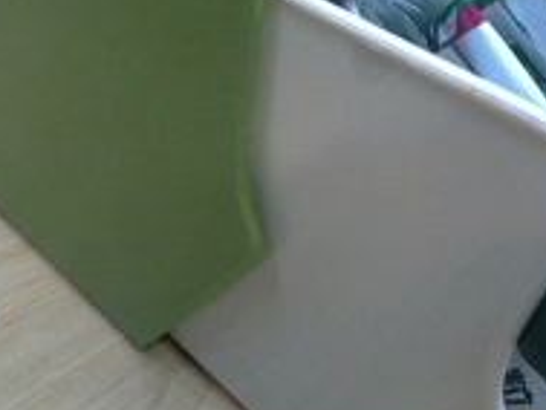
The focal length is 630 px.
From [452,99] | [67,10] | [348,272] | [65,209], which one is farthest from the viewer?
[65,209]

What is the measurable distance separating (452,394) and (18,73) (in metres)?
0.12

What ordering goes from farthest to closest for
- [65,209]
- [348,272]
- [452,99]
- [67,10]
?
[65,209] → [67,10] → [348,272] → [452,99]

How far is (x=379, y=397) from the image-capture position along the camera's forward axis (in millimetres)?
115

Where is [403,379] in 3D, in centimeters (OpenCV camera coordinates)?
(2.1, 2.9, 10.7)

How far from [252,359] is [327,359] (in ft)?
0.08

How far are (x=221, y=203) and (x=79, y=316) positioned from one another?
0.08 metres

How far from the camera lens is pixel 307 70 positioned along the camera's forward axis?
3.58 inches

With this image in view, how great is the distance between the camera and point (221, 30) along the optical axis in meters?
0.10

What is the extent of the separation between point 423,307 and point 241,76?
4.5cm

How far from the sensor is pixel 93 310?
7.12 inches

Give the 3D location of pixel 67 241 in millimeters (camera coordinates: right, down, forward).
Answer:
(-58, 10, 171)

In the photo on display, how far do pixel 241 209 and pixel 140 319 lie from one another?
0.06 meters

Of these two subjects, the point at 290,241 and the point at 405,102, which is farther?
the point at 290,241

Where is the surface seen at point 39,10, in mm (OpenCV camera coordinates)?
(-51, -43, 131)

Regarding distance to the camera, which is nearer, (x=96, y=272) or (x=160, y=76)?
(x=160, y=76)

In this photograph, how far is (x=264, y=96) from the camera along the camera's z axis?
0.356ft

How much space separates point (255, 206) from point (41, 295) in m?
0.09

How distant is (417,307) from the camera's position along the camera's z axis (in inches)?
3.84

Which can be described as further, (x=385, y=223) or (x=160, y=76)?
(x=160, y=76)

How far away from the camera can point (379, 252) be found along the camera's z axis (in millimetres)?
97

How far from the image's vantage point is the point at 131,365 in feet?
0.56

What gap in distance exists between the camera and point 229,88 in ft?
0.34
